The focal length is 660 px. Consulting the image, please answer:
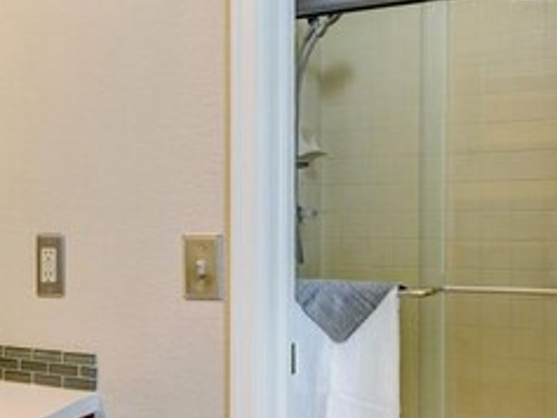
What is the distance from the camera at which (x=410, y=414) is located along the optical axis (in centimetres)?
247

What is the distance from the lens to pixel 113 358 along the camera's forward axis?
1.28 meters

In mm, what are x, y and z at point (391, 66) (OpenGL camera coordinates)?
(424, 535, -2558)

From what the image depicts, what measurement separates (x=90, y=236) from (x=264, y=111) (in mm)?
437

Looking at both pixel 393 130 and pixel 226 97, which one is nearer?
pixel 226 97

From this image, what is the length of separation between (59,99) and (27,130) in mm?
104

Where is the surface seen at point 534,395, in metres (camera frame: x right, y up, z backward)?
(0.95, -0.70, -2.48)

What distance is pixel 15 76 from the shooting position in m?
1.39

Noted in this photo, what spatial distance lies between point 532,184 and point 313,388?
1.15 meters

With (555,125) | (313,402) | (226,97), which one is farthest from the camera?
(555,125)

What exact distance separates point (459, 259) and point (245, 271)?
5.14 feet

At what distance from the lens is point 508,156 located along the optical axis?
98.9 inches

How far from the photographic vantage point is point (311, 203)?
8.54ft

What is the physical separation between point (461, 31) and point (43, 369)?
1.93 meters

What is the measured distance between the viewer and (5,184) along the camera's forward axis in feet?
4.58

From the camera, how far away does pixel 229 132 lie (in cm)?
121

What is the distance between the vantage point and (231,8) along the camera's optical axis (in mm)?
1208

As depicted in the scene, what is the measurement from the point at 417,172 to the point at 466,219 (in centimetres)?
26

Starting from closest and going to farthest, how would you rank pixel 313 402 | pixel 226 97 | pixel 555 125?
pixel 226 97 < pixel 313 402 < pixel 555 125

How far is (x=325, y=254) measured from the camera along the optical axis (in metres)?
2.64

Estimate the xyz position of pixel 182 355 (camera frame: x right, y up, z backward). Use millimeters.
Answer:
(-184, -280, -1230)

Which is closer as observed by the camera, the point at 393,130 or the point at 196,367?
the point at 196,367

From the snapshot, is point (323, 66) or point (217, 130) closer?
point (217, 130)
